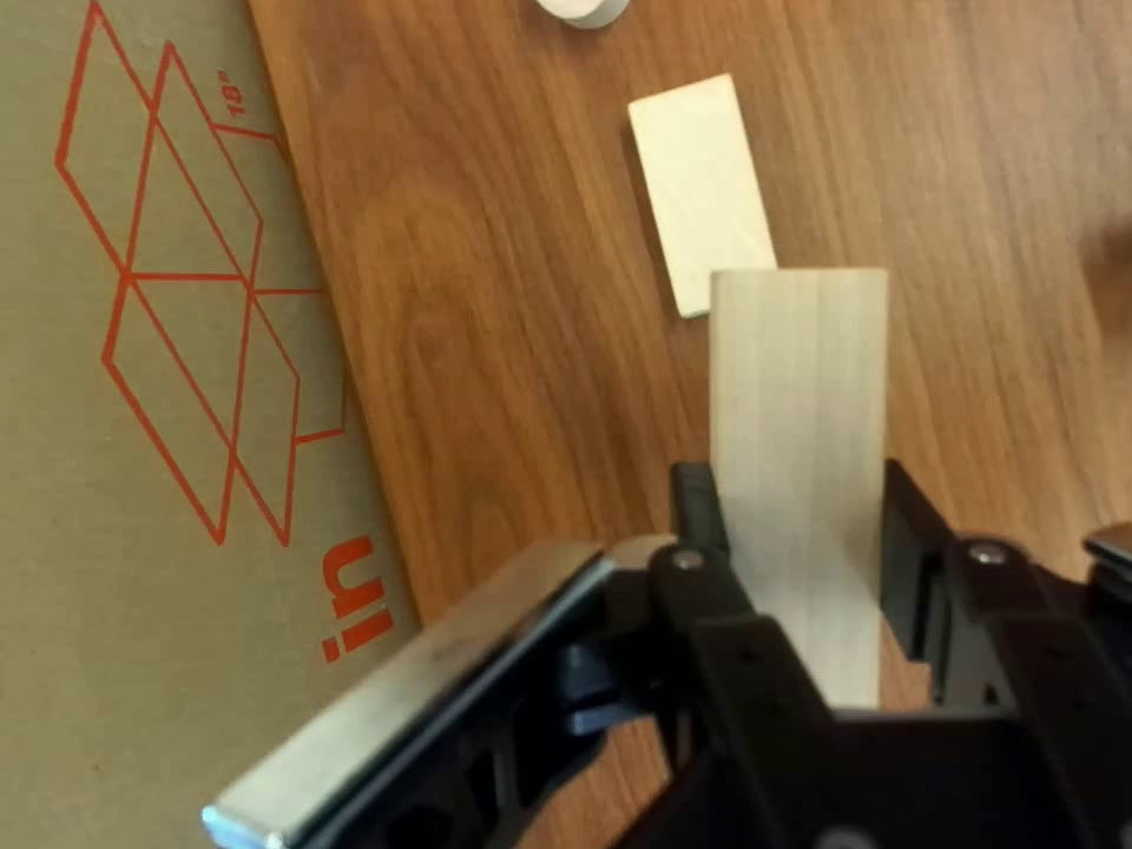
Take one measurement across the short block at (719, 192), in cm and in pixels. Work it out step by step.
Physical size: about 3.0 cm
Endpoints: (651, 210), (759, 183)
Apparent size = sqrt((759 - 651)^2 + (210 - 183)^2) = 111 px
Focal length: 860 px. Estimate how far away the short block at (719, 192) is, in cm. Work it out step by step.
Distance from the camera = focal length * physical size / apparent size = 860 * 3.0 / 111 = 23.2 cm
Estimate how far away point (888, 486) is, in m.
0.157
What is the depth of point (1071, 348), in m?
0.242
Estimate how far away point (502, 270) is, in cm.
26.3
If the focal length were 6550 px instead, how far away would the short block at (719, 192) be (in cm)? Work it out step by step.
Distance from the camera = focal length * physical size / apparent size = 6550 * 3.0 / 111 = 177.0 cm
